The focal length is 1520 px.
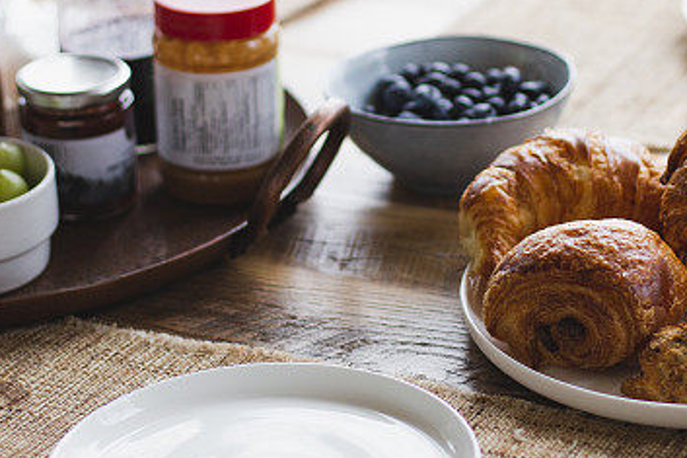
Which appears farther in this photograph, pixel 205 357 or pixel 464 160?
pixel 464 160

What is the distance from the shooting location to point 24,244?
98cm

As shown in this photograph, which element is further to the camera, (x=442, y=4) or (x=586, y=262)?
(x=442, y=4)

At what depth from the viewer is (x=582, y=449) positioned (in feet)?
2.76

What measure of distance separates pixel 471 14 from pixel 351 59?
1.05ft

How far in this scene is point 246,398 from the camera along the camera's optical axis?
0.89 metres

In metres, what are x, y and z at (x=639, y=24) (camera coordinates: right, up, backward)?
(0.28, 0.19, -1.44)

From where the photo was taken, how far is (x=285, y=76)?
1367 millimetres

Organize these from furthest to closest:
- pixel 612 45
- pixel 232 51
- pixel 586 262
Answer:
pixel 612 45 > pixel 232 51 > pixel 586 262

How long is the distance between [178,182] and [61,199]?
0.09 meters

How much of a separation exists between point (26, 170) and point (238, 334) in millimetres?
181

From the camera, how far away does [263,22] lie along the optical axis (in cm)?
104

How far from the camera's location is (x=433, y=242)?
3.57 ft

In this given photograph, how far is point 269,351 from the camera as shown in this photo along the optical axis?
37.4 inches

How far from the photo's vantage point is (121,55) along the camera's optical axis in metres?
1.16

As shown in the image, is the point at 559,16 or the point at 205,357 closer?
the point at 205,357

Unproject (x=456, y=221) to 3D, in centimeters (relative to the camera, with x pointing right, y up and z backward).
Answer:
(8, 1, -112)

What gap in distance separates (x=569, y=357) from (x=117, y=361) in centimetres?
28

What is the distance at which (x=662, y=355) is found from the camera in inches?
33.5

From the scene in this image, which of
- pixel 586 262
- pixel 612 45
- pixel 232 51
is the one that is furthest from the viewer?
pixel 612 45

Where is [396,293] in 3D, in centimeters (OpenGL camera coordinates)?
(4, -4, -102)

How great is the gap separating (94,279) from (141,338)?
67 millimetres

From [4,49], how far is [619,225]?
22.5 inches
